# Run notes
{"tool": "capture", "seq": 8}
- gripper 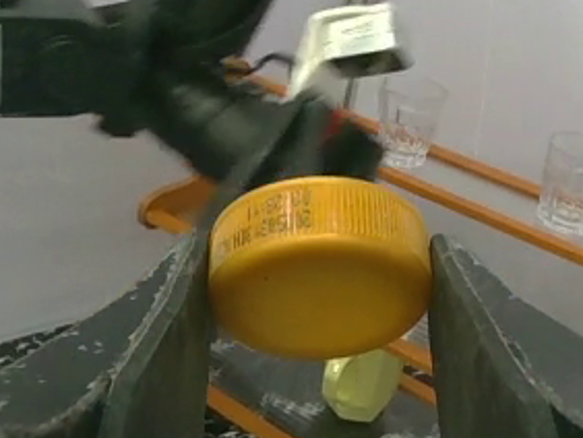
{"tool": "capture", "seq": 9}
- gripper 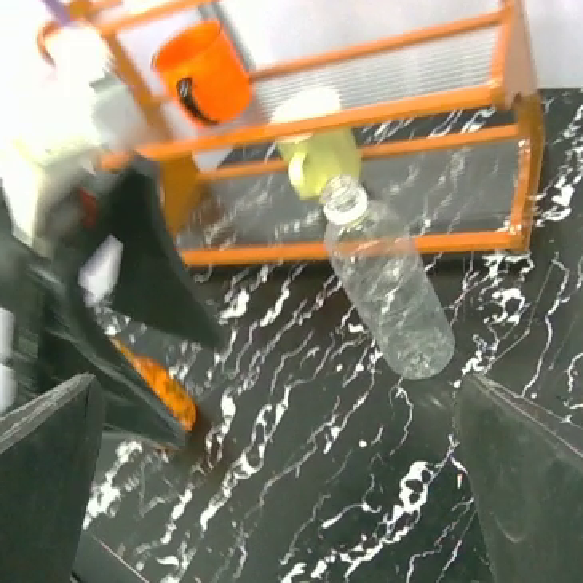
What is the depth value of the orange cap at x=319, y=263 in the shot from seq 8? ~4.9 inches
